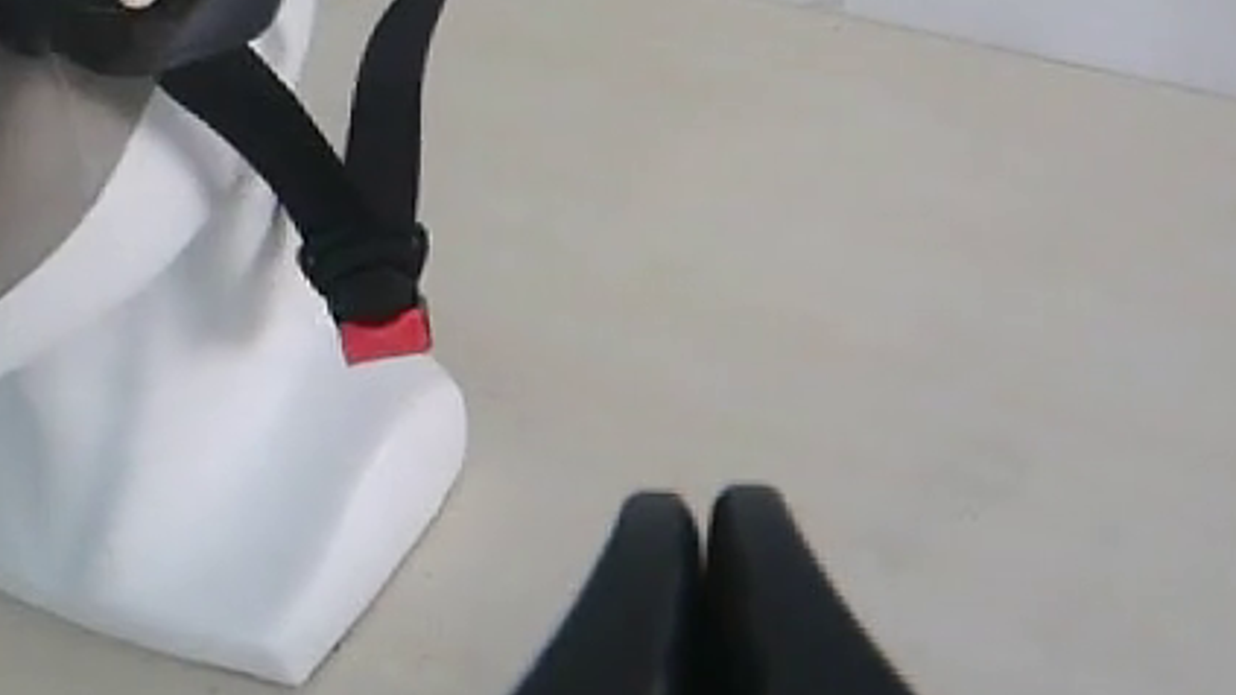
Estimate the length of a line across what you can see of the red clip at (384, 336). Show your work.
True size ≈ 2.3 cm
Edges: (340, 344), (426, 329)
Apparent size = √((426 - 340)² + (344 - 329)²) = 87 px
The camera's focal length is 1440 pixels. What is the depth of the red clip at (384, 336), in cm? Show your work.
Depth = focal length · true size / apparent size = 1440 · 2.3 / 87 = 38.1 cm
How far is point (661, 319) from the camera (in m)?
0.63
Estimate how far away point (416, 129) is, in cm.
38.5
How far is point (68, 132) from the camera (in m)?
0.32
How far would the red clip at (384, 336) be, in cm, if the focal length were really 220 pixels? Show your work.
Depth = focal length · true size / apparent size = 220 · 2.3 / 87 = 5.8 cm
